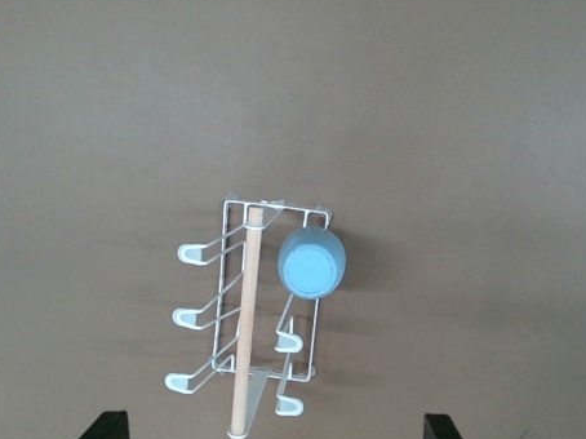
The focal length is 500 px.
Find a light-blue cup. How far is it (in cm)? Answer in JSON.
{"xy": [313, 255], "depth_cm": 48.2}
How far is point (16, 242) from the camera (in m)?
0.676
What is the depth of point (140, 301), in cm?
67.9
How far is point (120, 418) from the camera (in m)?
0.142
